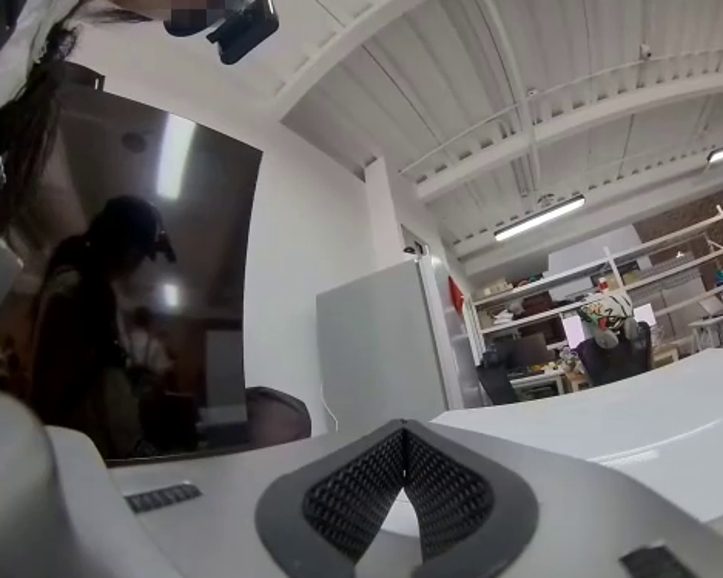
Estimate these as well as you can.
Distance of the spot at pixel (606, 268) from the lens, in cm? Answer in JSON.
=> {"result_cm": 204.6}
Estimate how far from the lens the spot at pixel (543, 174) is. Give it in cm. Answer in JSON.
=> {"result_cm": 208.3}
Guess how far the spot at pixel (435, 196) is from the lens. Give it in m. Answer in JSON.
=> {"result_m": 2.222}
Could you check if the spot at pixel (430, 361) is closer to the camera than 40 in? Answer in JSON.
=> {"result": true}
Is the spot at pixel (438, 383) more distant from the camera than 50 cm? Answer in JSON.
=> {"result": true}
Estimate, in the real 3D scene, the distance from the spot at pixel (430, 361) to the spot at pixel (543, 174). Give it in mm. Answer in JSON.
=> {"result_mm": 2857}
